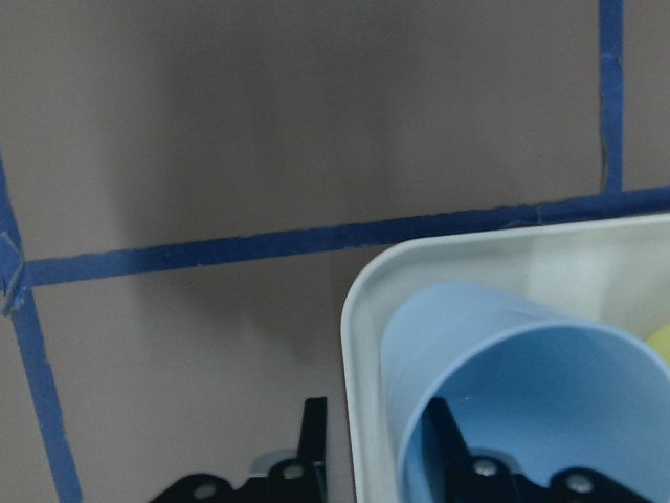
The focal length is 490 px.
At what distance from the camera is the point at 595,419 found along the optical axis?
151 mm

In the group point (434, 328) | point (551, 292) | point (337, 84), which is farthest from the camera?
point (551, 292)

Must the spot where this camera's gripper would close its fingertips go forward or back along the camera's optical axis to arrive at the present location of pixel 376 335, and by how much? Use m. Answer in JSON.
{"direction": "forward", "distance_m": 0.039}

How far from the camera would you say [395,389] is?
15.4 centimetres

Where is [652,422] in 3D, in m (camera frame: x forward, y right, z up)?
(0.134, 0.087, -0.047)

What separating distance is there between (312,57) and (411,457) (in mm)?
141

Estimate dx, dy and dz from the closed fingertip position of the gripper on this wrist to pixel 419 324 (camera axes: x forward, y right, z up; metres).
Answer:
(0.022, 0.018, 0.031)

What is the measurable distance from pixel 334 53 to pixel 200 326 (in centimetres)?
11.8

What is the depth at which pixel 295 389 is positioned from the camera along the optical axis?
20.4 cm

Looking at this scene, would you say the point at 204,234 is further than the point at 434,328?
Yes

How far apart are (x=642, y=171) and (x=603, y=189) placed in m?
0.018

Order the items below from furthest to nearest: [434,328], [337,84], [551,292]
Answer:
[551,292]
[337,84]
[434,328]

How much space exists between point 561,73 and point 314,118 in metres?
0.099

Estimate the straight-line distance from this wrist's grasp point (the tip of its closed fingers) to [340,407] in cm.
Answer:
4.9

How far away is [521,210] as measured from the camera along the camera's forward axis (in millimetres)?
200

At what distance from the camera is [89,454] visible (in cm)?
20.2

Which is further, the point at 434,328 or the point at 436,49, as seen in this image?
the point at 436,49

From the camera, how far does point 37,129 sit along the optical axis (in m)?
0.177

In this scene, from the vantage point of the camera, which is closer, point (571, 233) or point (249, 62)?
point (249, 62)

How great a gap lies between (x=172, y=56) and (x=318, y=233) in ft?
0.277

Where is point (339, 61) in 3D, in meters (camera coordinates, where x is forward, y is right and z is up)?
(0.182, 0.001, 0.072)

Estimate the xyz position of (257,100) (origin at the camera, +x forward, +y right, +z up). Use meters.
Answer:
(0.182, -0.030, 0.057)

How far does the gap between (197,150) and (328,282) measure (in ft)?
0.236

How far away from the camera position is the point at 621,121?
197 mm

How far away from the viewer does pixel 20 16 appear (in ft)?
0.555

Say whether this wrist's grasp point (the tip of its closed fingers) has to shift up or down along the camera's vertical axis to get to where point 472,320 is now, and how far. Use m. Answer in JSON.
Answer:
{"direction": "up", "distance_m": 0.036}

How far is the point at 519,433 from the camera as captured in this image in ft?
0.568
